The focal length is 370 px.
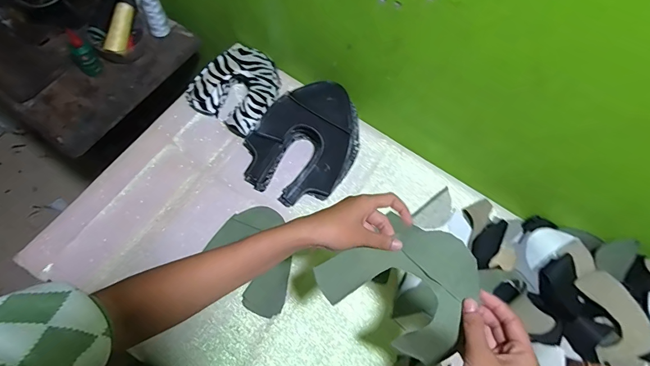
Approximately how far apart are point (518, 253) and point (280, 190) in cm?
45.6

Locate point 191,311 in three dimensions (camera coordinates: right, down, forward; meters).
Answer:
(-0.145, 0.137, 0.391)

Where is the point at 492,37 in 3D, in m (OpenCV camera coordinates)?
(0.212, -0.187, 0.500)

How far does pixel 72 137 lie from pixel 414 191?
709mm

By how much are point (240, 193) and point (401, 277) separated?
335mm

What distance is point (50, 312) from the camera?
281 millimetres

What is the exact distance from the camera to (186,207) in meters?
0.697

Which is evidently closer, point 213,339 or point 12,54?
point 213,339

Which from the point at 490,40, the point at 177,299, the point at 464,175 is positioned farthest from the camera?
the point at 464,175

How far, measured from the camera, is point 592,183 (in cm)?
64.5

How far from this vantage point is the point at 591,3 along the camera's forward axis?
0.422m

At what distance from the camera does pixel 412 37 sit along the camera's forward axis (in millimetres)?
576

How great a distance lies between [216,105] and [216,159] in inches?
4.42

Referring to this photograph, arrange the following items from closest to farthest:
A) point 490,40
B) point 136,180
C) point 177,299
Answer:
point 177,299, point 490,40, point 136,180

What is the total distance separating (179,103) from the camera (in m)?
0.765

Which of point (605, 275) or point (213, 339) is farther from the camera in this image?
point (605, 275)

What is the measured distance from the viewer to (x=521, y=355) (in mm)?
384

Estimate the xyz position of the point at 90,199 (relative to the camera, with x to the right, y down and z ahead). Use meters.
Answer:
(-0.442, 0.031, 0.656)

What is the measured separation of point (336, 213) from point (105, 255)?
1.533 ft

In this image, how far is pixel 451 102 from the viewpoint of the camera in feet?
2.087

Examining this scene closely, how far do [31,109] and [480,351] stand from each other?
92.0cm

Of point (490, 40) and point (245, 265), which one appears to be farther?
point (490, 40)

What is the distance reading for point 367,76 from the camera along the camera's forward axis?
0.701 meters
